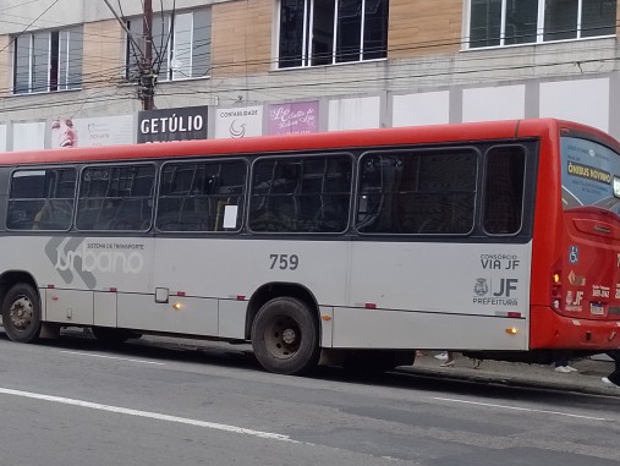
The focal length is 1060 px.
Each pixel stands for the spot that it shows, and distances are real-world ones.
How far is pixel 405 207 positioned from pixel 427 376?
156 inches

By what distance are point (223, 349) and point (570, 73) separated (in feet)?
27.6

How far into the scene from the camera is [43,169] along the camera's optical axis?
18.1 metres

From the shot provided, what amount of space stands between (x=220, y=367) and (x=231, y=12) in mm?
12580

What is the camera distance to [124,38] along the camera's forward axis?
1109 inches

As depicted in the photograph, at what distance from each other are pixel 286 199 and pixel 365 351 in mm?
2383

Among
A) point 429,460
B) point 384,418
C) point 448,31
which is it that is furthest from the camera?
point 448,31

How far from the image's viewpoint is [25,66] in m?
31.0

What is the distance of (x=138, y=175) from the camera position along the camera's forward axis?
1664 centimetres

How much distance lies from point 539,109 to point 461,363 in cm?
463

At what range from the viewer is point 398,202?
1378 cm

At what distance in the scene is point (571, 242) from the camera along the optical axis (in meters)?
12.8

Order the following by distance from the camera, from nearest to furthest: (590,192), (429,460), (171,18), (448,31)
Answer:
(429,460) < (590,192) < (448,31) < (171,18)

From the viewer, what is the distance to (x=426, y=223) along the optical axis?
44.3 feet

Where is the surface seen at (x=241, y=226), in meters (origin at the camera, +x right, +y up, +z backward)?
(-0.99, 0.09, -15.33)

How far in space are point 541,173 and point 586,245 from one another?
1152mm

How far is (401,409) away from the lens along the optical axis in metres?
11.8

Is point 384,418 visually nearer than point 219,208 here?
Yes

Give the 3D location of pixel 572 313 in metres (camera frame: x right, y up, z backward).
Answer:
(3.16, -0.97, -12.82)

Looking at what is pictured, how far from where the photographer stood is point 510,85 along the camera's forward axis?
18761 mm

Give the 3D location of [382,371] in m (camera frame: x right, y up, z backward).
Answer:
(1.11, -2.12, -16.31)

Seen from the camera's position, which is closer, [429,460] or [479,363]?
[429,460]

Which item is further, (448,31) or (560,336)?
(448,31)
